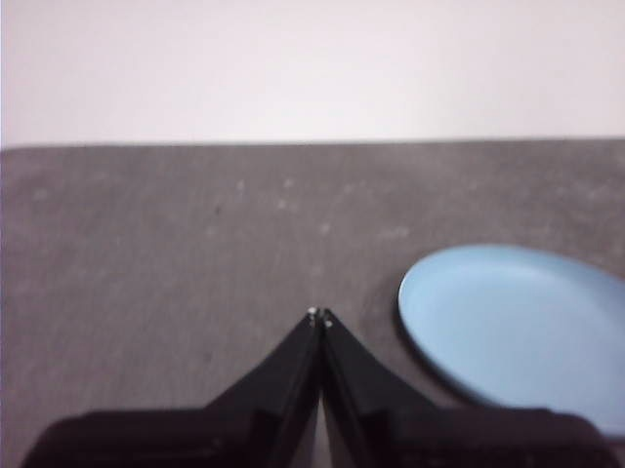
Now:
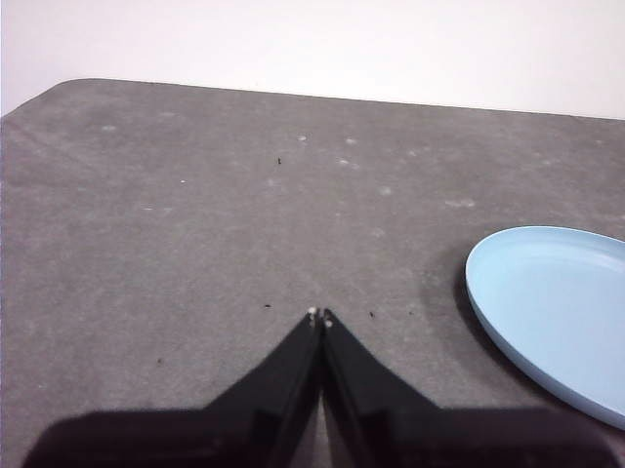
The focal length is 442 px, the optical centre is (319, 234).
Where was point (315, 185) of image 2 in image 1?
[255, 230]
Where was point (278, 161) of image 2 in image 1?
[217, 210]
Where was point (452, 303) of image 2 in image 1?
[390, 331]
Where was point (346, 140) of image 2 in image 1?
[283, 184]
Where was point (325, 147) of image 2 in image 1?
[263, 192]
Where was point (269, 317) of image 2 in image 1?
[210, 369]
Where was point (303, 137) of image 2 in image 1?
[241, 185]
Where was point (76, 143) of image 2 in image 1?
[6, 214]
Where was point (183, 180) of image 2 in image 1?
[118, 240]
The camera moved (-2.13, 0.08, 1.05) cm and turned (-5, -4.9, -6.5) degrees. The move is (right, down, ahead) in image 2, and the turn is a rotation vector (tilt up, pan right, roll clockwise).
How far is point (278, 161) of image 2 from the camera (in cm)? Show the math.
In image 1: (217, 210)
Lens distortion: small
Without the rotation = (217, 210) rotated by (5, 4.9, 6.5) degrees = (261, 163)
Disparity in x = 261 - 278 = -17 px
Pixels from centre = 261 - 319 = -58 px
Depth = (focal length × move right - pixels from centre × move ahead) / disparity = (442 × (-2.13) - (-58) × 1.05) / (-17) = (-941.46 - (-60.9)) / (-17) = -880.56 / (-17) = 51.8 cm
